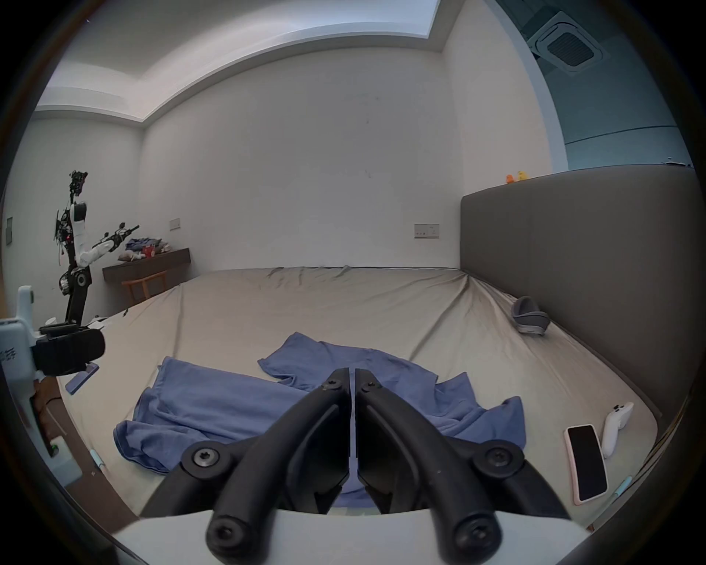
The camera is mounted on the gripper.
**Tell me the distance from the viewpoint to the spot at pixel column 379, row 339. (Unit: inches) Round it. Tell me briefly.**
21 inches from the camera.

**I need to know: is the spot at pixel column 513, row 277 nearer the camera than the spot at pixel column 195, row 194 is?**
Yes.

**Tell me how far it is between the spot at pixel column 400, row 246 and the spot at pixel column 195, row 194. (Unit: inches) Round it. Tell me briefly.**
Straight line: 70 inches.

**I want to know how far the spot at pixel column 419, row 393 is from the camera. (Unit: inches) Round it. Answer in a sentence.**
Its depth is about 13 inches.

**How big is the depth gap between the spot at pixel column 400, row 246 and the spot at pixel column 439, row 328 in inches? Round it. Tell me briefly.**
About 33 inches further away.

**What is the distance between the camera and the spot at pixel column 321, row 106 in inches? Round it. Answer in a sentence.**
The camera is 46 inches from the spot at pixel column 321, row 106.

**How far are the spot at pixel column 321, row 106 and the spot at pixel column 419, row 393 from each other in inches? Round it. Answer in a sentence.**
I'd say 68 inches.

